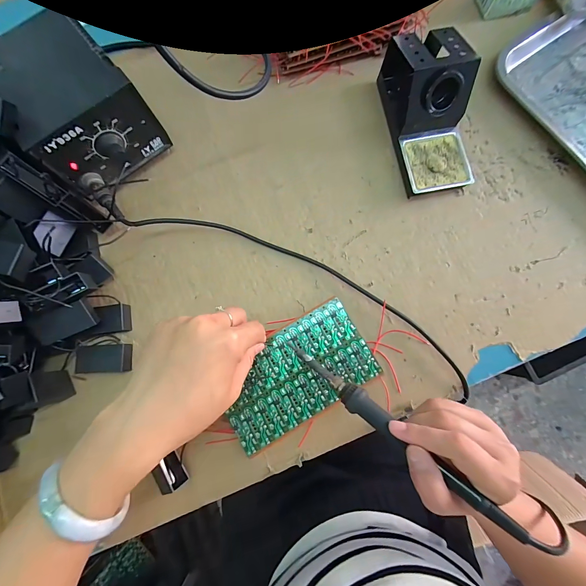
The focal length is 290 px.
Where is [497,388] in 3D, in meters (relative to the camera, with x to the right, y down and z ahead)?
(0.716, 0.336, 1.001)

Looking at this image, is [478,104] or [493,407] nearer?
[478,104]

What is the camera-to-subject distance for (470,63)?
281 mm

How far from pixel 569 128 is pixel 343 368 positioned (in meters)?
0.40

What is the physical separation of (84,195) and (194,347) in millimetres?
241

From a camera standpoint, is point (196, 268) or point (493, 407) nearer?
point (196, 268)

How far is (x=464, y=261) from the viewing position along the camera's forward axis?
0.32 m

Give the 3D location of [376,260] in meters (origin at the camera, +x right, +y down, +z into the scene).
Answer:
(0.095, -0.037, 0.324)

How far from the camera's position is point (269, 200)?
33.4 centimetres

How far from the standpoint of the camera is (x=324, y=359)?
295 millimetres

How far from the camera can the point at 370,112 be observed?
35.2cm

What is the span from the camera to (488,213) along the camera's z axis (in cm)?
32.9

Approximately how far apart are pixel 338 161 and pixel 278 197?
85 mm

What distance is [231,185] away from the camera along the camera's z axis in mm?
337

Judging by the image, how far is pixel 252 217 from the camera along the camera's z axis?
12.99 inches

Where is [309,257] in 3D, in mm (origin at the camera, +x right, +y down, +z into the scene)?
(19, -41, 324)

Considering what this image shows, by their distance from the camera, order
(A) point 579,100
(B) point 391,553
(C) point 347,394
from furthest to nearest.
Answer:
1. (A) point 579,100
2. (B) point 391,553
3. (C) point 347,394

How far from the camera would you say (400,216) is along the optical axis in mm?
331

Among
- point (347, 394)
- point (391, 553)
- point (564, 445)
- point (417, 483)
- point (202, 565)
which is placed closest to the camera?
point (417, 483)

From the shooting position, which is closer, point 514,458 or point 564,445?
point 514,458

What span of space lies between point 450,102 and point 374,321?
0.24m

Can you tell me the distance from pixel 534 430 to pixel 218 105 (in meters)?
1.34

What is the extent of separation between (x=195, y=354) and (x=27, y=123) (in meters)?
0.26
